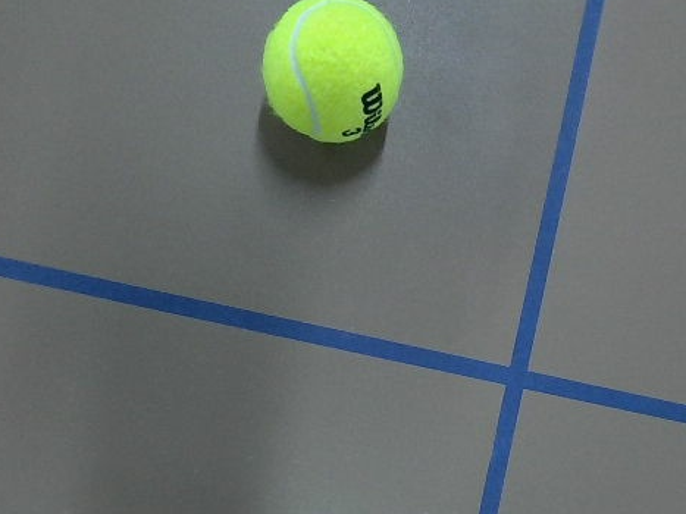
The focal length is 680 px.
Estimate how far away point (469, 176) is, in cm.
37.2
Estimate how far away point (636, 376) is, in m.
0.377
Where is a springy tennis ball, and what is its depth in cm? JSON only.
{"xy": [331, 68], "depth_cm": 30.6}
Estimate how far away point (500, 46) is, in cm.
37.6
